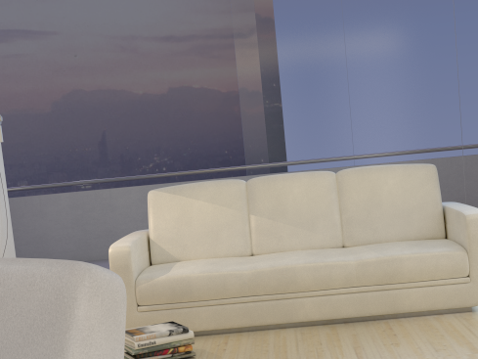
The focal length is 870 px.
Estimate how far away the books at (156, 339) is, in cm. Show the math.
Endpoints: (124, 341), (194, 337)
Physical size ≈ 36.3 cm
Size in the image = sqrt((194 - 124)^2 + (341 - 337)^2) = 70 px
Depth = focal length * physical size / size in the image = 870 * 36.3 / 70 = 451.2 cm
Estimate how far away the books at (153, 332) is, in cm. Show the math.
Endpoints: (126, 336), (186, 326)
Physical size ≈ 31.7 cm
Size in the image = sqrt((186 - 126)^2 + (336 - 326)^2) = 61 px
Depth = focal length * physical size / size in the image = 870 * 31.7 / 61 = 452.1 cm
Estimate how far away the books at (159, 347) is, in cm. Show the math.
Endpoints: (125, 351), (193, 343)
Physical size ≈ 35.6 cm
Size in the image = sqrt((193 - 125)^2 + (351 - 343)^2) = 68 px
Depth = focal length * physical size / size in the image = 870 * 35.6 / 68 = 455.5 cm
